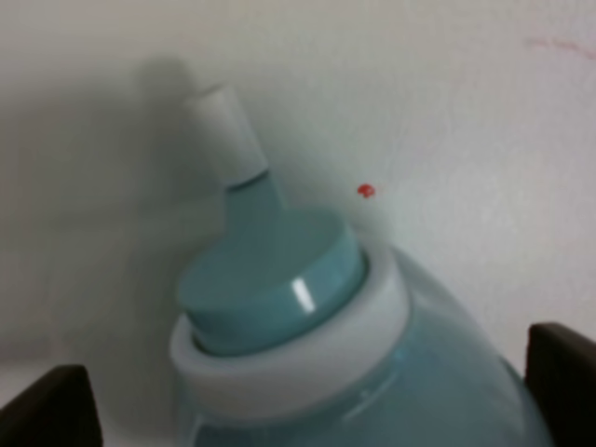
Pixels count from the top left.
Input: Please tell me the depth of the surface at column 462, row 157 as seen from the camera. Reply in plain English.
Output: The range from the camera to the surface at column 462, row 157 is 0.139 meters.
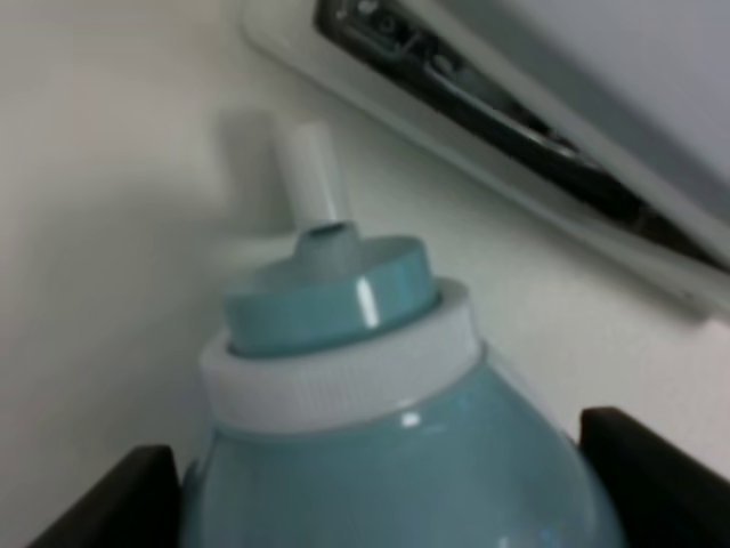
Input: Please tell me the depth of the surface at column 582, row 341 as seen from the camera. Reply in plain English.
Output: The range from the camera to the surface at column 582, row 341 is 0.156 meters.
